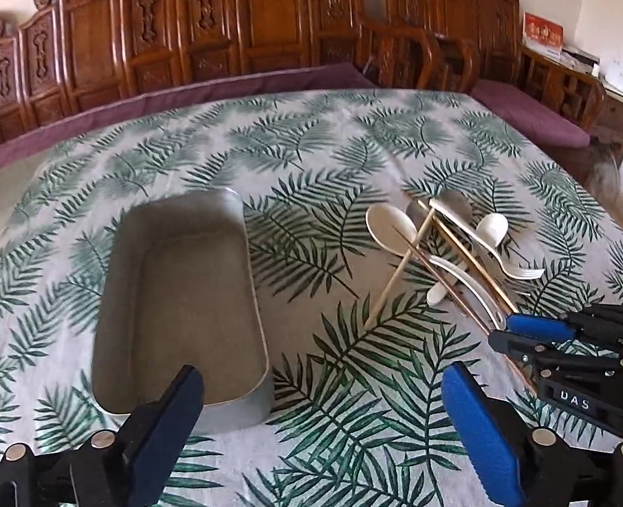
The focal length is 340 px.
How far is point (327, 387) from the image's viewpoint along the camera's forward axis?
23.3cm

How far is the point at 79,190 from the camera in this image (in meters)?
0.424

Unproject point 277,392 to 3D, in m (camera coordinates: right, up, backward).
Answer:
(-0.025, -0.098, -0.230)

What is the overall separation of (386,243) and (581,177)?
1.275 m

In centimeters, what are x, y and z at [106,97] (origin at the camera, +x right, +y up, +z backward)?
(-78.1, 60.6, -104.6)

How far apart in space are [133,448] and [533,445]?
3.98 inches

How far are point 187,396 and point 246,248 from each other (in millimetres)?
235

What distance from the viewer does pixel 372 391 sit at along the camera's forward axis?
23.0 centimetres

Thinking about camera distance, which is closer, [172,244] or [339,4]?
[172,244]

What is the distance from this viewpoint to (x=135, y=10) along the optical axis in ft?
2.963

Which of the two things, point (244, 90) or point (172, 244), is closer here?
point (172, 244)

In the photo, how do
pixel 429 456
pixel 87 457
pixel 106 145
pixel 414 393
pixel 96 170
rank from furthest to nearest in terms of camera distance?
pixel 106 145 → pixel 96 170 → pixel 414 393 → pixel 429 456 → pixel 87 457

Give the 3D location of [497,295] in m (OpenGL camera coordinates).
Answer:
(0.166, -0.036, -0.274)

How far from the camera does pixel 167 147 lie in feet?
1.626

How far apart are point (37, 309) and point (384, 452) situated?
0.357 metres

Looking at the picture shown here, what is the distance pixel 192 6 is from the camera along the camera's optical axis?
957mm

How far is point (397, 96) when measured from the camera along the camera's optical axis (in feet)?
2.167

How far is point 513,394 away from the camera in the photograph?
220mm

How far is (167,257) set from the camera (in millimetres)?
321

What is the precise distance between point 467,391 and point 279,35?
51.65 inches

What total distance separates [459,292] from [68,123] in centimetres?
131.8

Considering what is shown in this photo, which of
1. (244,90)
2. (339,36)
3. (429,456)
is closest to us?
(429,456)
